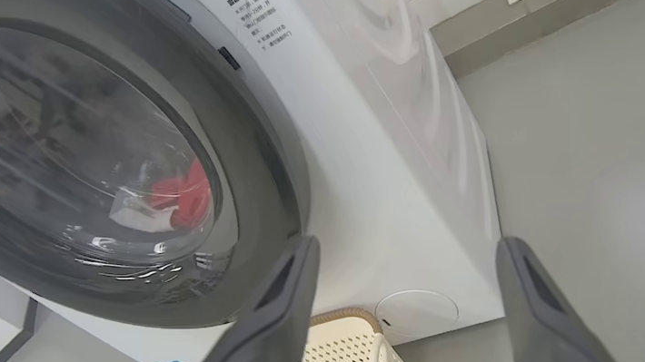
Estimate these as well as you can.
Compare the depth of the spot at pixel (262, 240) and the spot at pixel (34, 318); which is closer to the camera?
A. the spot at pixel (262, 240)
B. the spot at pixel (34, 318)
A

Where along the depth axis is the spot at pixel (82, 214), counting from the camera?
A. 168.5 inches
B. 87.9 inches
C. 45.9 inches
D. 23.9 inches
D

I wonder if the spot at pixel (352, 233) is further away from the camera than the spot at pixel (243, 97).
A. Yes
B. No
A

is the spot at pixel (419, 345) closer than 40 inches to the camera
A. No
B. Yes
B

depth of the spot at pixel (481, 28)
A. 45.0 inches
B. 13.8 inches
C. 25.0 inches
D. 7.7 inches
A

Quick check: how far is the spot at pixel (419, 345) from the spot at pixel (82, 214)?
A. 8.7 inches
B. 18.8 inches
B

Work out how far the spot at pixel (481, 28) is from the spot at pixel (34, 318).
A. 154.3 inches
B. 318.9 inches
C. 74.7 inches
C

